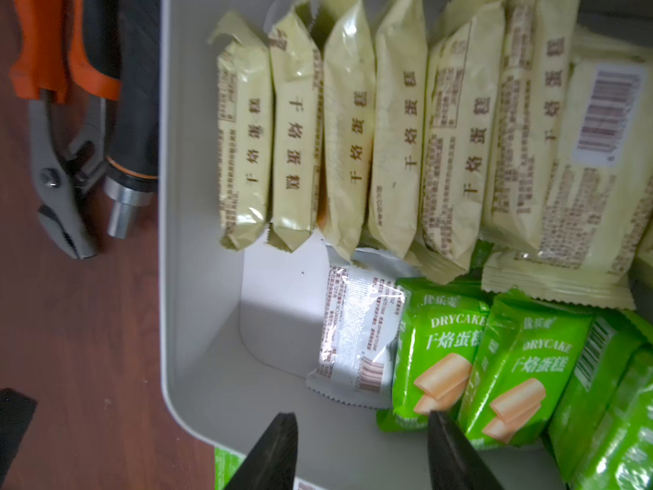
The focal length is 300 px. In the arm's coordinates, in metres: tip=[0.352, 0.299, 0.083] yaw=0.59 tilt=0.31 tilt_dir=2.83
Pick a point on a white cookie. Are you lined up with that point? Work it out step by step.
White cookie: at (358, 333)
Where the gripper would land: (393, 340)
Gap right in the picture: about -0.019 m
Gap up in the picture: about 0.002 m
Picture right, in the arm's axes = (cos(yaw), sin(yaw)) = (cos(0.59), sin(0.59)) = (0.831, 0.556)
Picture up, in the arm's axes = (-sin(yaw), cos(yaw)) = (-0.556, 0.831)
Move = gap right * picture right + gap up * picture up = -0.019 * (0.831, 0.556) + 0.002 * (-0.556, 0.831) = (-0.017, -0.009) m
New position = tip + move = (0.352, 0.299) + (-0.017, -0.009) = (0.335, 0.290) m
Distance to move = sqrt((-0.017)^2 + (-0.009)^2) = 0.019 m
Lined up (within 0.02 m)? 0.019 < 0.02, so yes
